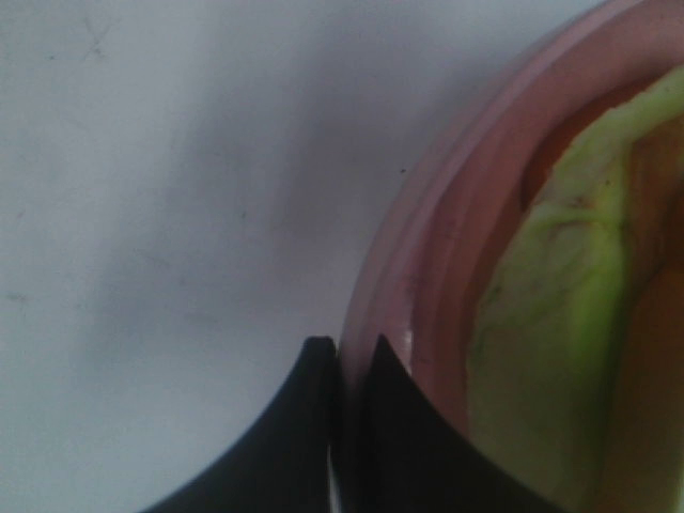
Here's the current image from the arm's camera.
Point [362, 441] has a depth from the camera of 0.10 metres.
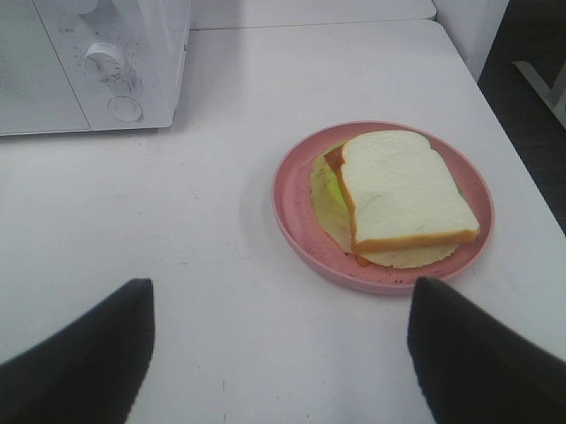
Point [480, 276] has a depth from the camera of 0.41 metres.
